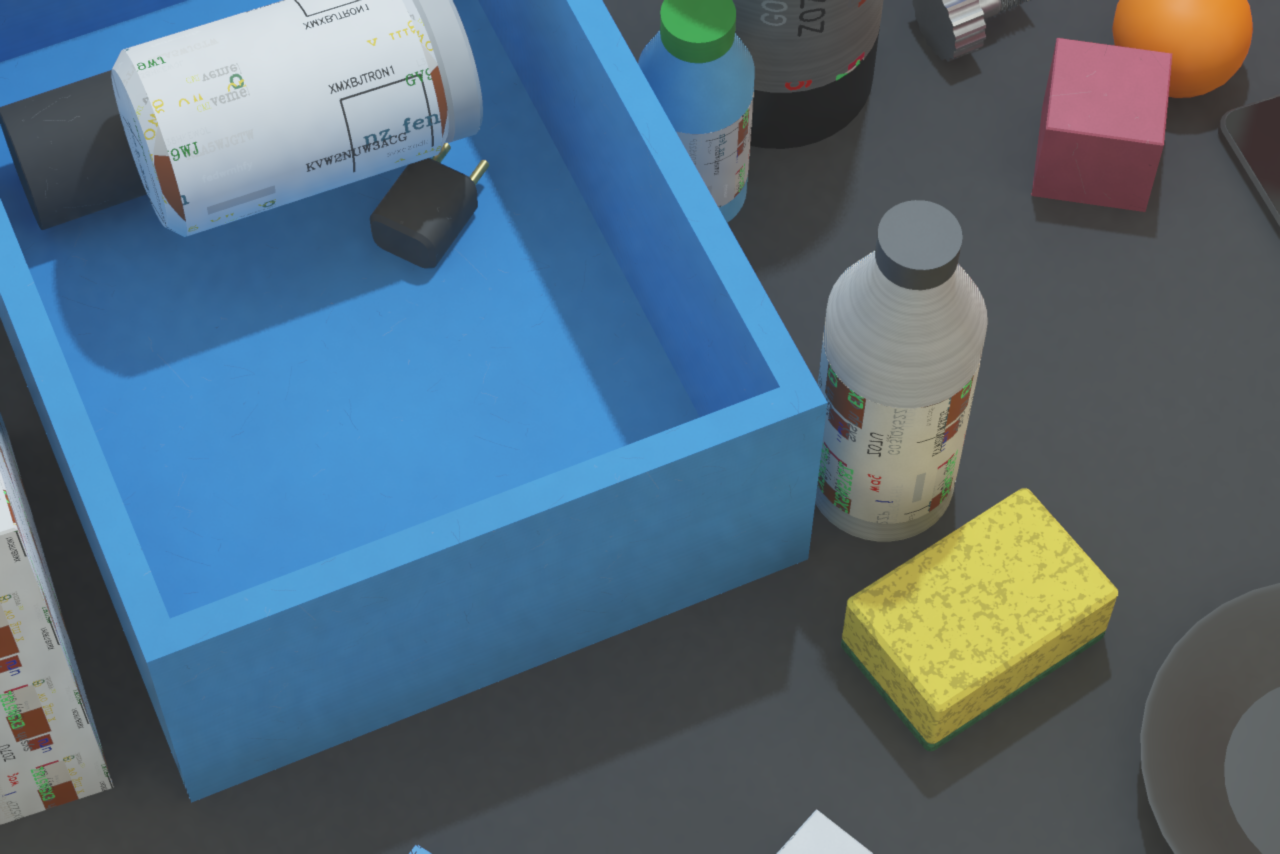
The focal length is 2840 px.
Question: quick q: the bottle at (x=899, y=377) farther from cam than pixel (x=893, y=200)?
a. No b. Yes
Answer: a.

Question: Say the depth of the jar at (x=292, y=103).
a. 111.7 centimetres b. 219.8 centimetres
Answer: a.

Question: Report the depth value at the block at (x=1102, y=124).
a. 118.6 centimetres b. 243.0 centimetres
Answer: a.

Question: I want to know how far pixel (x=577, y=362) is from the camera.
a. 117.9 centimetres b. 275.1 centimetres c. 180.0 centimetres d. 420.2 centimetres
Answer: a.

